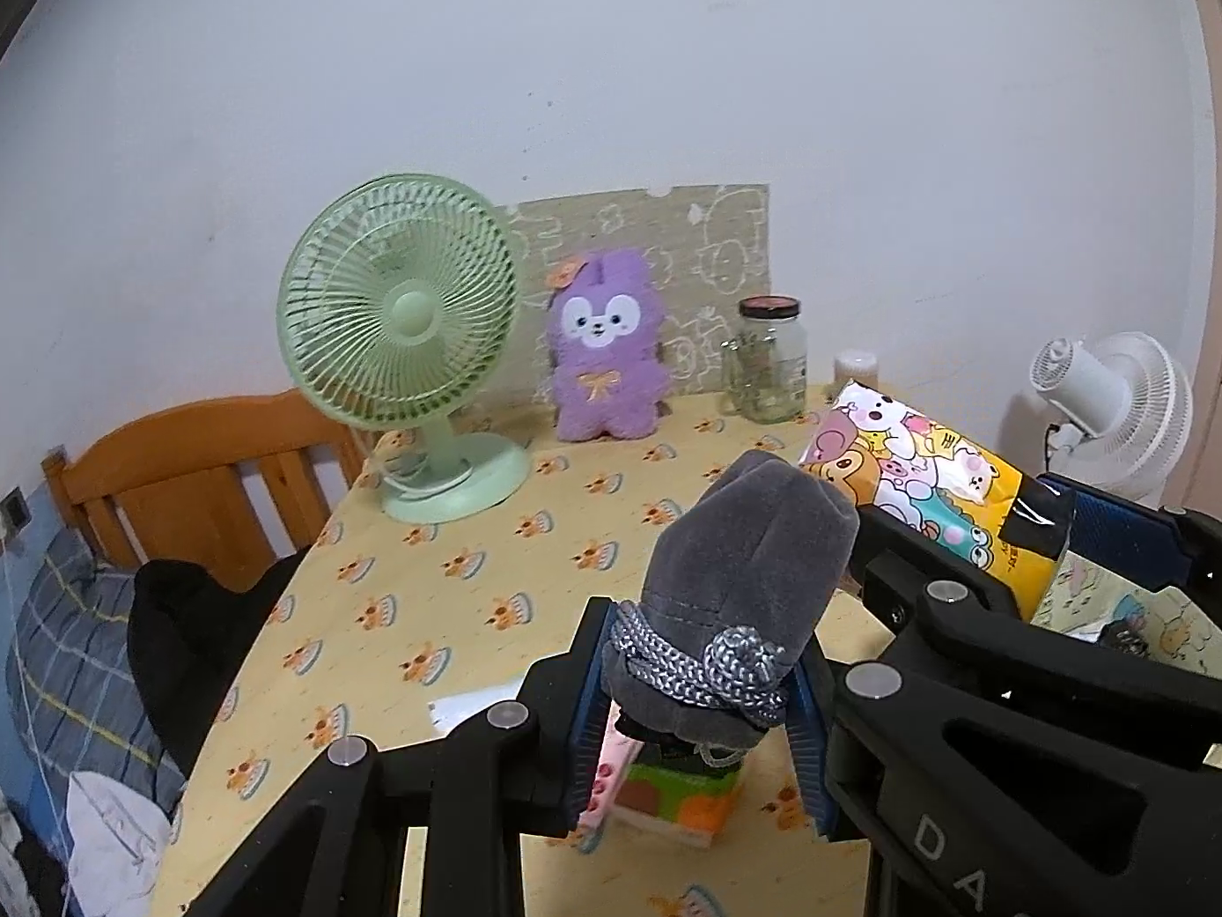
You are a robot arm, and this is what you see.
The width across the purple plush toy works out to 12.1cm.
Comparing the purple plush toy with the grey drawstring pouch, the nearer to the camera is the grey drawstring pouch.
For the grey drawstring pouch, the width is 3.1cm.
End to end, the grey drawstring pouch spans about 5.1cm.
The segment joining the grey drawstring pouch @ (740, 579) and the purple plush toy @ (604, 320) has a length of 54.4cm.
